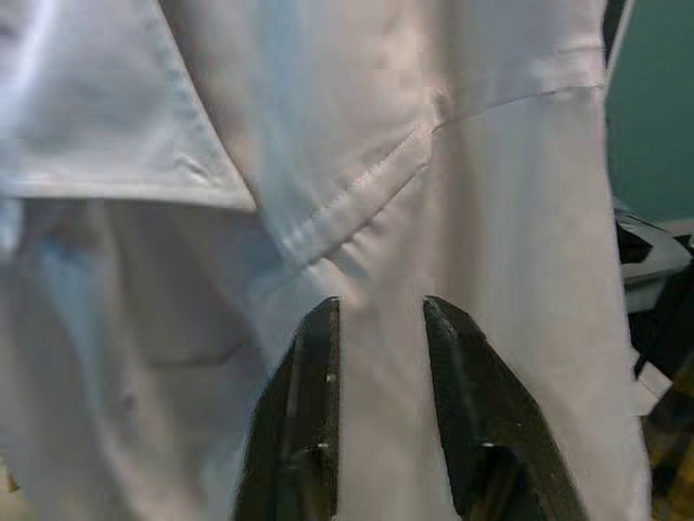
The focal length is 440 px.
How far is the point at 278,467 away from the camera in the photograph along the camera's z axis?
6.4cm

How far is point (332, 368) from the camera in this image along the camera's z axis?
0.277ft

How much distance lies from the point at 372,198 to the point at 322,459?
0.234 ft

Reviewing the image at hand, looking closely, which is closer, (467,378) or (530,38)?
(467,378)

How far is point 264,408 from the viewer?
7.6 cm

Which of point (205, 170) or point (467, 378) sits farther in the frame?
point (205, 170)

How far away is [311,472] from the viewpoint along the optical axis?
0.216 feet

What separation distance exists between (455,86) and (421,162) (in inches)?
1.13

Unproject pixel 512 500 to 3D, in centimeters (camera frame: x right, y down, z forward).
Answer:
(2.5, 3.7, 6.5)

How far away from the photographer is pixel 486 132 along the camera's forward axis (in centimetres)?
12.7

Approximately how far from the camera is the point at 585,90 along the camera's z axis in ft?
0.410

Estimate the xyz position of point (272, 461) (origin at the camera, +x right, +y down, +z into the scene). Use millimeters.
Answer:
(-11, 31, 65)

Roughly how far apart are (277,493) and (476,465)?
30 millimetres

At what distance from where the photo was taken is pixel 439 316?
0.310 feet

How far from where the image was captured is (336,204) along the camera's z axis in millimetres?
122

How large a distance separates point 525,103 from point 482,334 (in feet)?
0.213

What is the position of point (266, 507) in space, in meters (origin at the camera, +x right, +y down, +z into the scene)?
(-0.011, 0.036, 0.061)

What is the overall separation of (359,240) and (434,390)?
0.049 m

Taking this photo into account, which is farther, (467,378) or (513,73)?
(513,73)

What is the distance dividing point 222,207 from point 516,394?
0.090m

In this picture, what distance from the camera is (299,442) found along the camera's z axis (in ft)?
0.220
